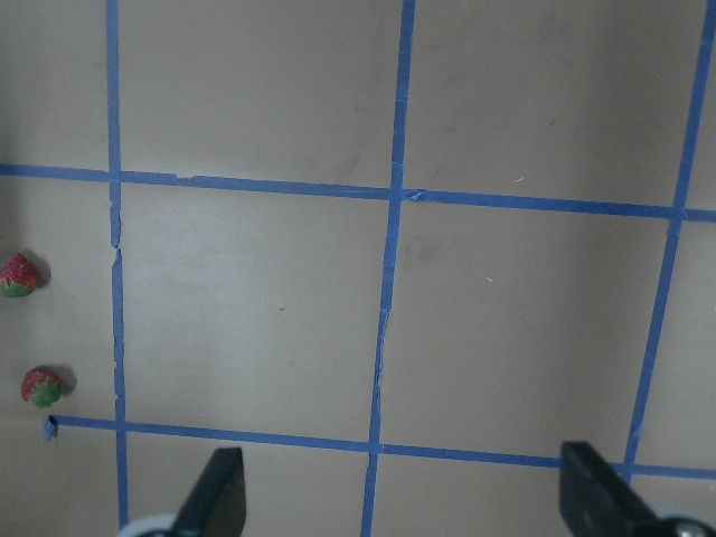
depth reading for the strawberry near <40, 385>: 471 mm
grip width for the strawberry near <40, 385>: 34 mm
